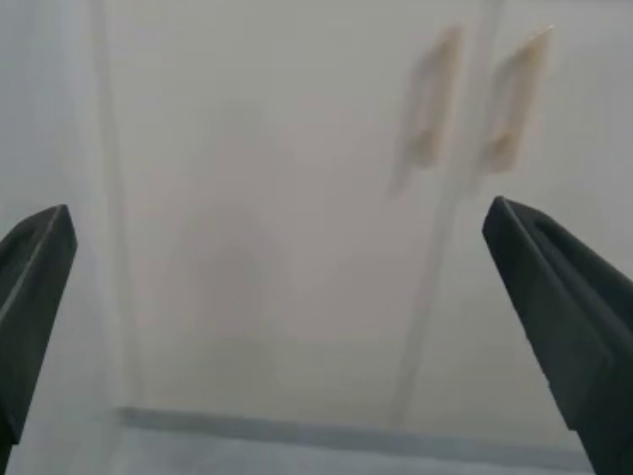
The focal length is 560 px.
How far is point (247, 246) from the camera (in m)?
0.696
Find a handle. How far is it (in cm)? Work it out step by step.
Pixel: (528, 58)
Opposite edges: (500, 168), (533, 36)
Size in the image = √((533 − 500)² + (168 − 36)²) = 136 px
Real size ≈ 13.7 cm
Depth = focal length × real size ÷ size in the image = 560 × 13.7 ÷ 136 = 56.4 cm
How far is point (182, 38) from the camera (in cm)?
57.3
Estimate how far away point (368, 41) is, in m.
0.559
